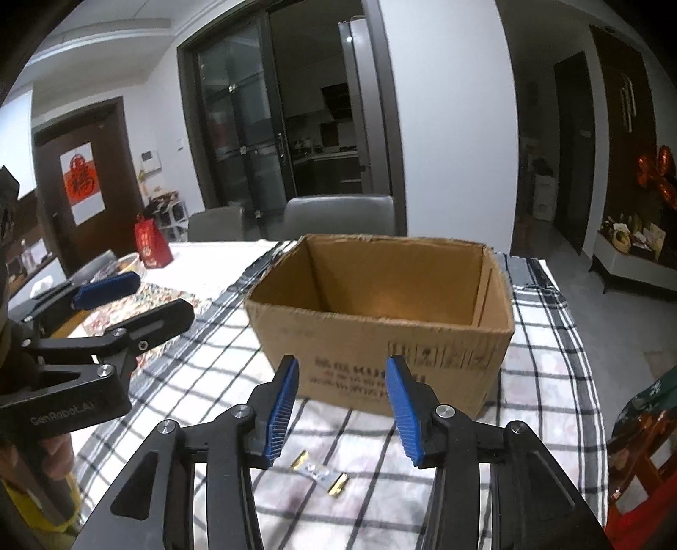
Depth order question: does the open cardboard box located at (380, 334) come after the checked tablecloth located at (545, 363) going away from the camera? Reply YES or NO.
NO
